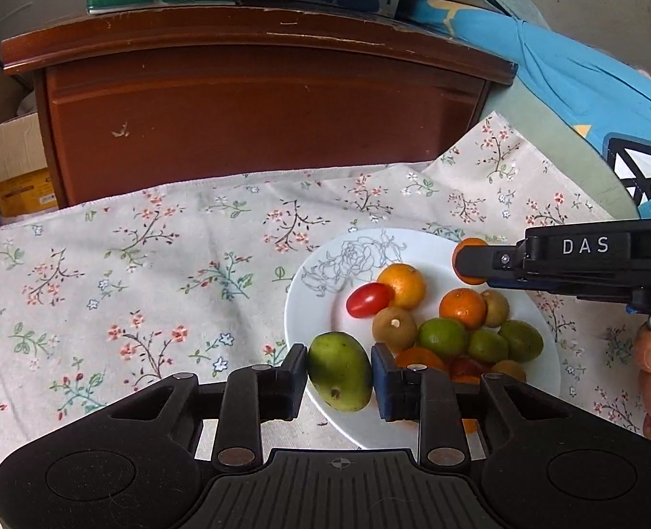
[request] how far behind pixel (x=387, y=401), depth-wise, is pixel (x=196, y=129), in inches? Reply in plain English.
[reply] 6.4 inches farther.
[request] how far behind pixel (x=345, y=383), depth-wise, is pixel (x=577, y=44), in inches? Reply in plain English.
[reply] 4.6 inches farther.
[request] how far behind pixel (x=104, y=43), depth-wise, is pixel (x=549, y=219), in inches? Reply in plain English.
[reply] 5.4 inches farther.
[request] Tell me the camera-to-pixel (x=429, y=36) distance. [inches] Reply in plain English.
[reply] 10.2 inches or so.
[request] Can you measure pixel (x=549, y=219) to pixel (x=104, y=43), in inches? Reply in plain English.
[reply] The distance is about 16.2 inches.
